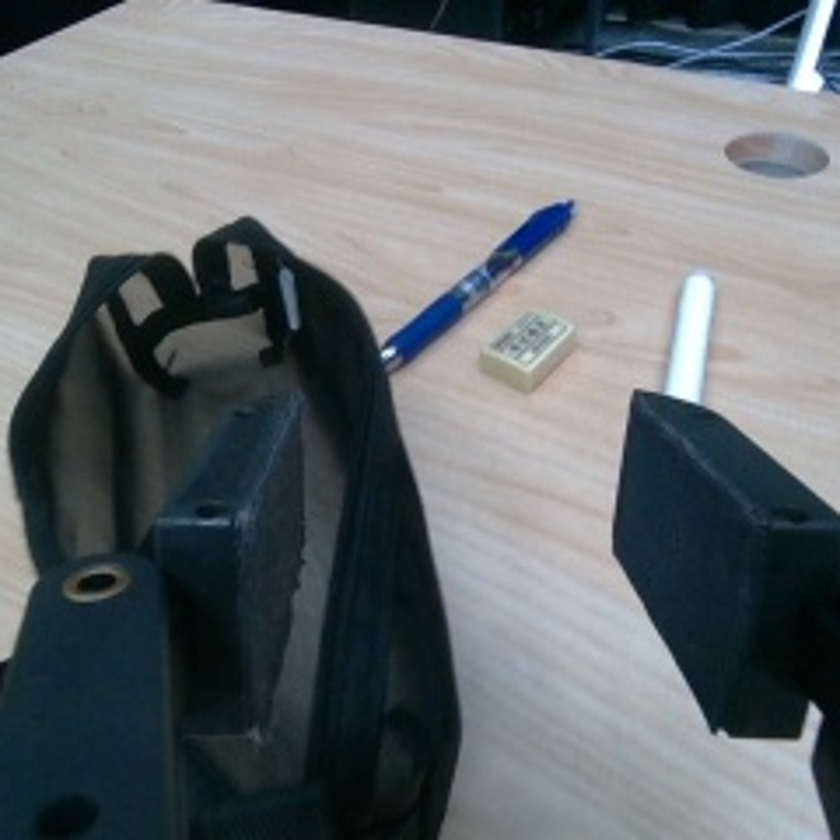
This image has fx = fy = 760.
From one end to the other, the eraser @ x=530, y=348 is roughly 1.4 inches.
